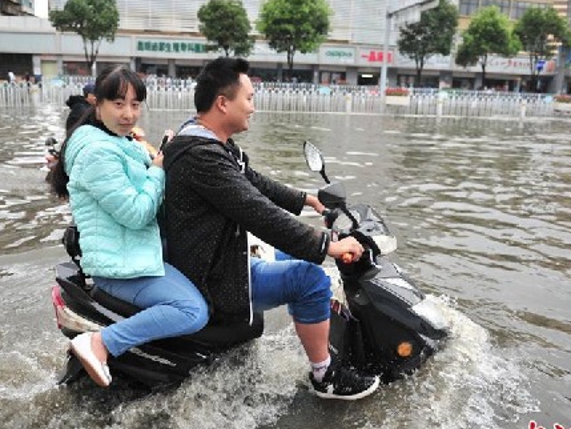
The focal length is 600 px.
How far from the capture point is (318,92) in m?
27.8

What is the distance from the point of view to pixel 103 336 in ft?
8.07

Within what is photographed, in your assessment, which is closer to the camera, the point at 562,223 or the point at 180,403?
the point at 180,403

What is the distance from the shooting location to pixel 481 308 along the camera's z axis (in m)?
4.49

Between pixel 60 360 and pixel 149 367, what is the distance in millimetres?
1054

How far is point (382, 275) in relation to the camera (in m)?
2.99

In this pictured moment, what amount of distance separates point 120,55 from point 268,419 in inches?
2044

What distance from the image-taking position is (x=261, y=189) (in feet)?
10.4

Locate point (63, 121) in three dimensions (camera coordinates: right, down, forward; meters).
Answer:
(-6.97, -2.90, 18.55)

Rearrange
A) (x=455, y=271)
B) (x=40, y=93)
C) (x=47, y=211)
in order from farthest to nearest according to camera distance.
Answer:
1. (x=40, y=93)
2. (x=47, y=211)
3. (x=455, y=271)

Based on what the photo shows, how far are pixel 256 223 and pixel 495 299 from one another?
9.47 feet

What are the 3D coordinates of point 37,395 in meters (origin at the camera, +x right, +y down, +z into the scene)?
(-1.26, 0.92, 2.97)

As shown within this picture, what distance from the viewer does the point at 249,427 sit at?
284 cm

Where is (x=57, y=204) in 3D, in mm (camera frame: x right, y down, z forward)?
(-2857, -125, 7392)

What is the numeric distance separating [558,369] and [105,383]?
8.76ft

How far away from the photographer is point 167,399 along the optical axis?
112 inches

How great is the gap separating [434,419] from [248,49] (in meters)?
42.1

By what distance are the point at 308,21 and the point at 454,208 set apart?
35.9 metres

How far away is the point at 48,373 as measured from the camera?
3.24 meters

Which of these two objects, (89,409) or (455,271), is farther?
(455,271)

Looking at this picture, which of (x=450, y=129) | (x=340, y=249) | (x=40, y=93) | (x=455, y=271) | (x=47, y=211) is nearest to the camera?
(x=340, y=249)

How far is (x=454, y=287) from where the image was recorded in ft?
16.1

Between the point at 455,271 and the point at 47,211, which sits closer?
the point at 455,271
